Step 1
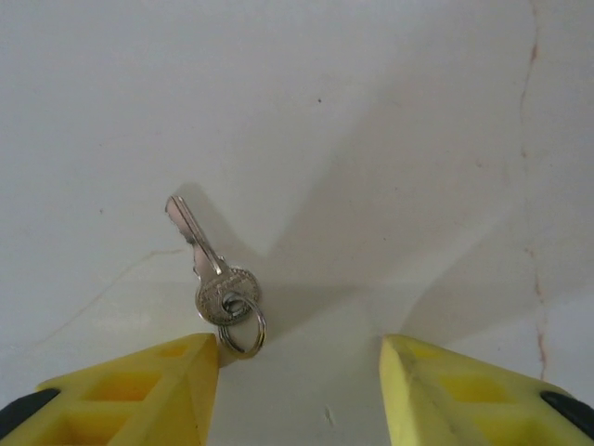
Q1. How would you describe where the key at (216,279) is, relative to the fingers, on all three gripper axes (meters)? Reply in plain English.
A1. 0.021 meters left, 0.019 meters up and 0.006 meters forward, gripper frame.

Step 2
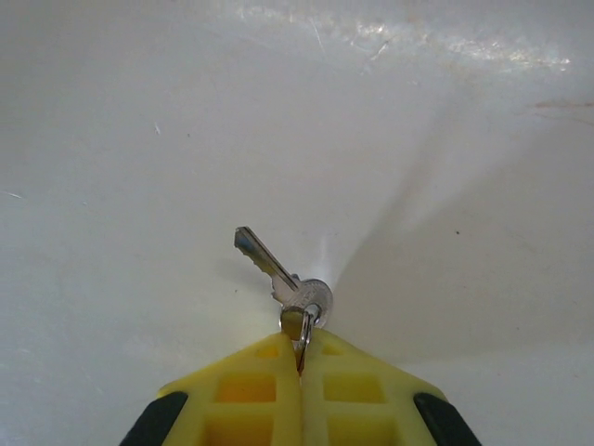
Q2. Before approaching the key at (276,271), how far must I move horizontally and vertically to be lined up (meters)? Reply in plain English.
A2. Move 0.006 meters left and 0.019 meters up to align with the key at (276,271).

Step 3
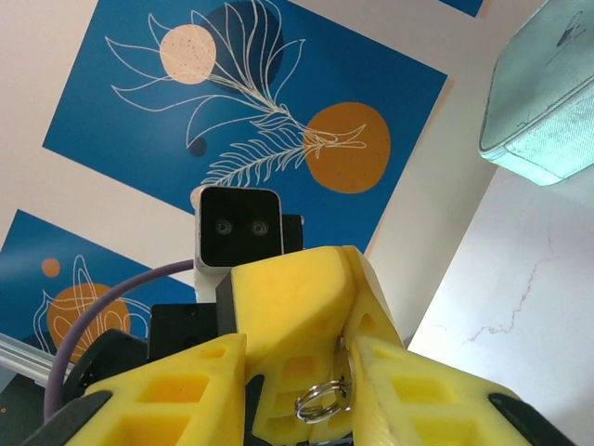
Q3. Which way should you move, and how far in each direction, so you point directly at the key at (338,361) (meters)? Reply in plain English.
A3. Move 0.011 meters right and 0.006 meters down to align with the key at (338,361).

